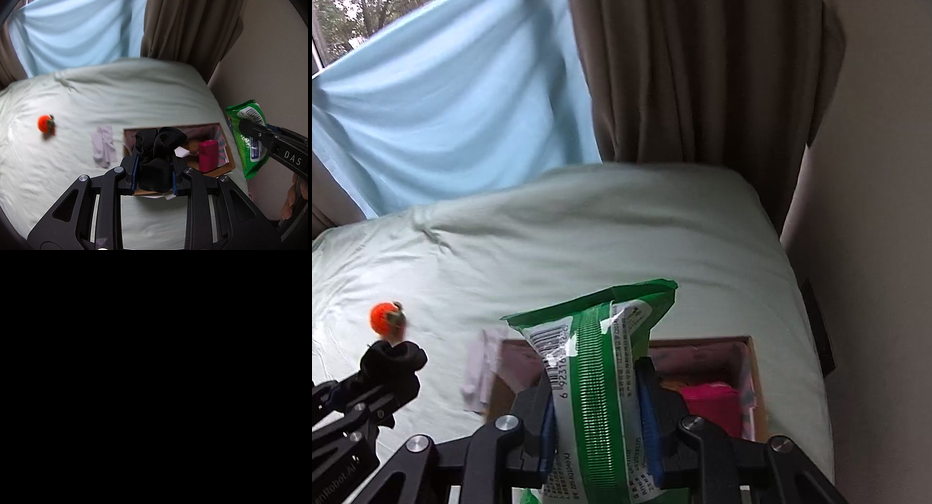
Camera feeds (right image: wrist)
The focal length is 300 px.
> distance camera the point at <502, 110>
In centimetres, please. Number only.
80.3
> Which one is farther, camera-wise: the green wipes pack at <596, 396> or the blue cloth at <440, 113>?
blue cloth
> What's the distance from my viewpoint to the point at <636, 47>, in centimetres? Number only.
49.2
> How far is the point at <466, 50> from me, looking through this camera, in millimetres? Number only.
636
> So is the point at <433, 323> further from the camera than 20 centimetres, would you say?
yes
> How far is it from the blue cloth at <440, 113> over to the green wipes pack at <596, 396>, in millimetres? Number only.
1030
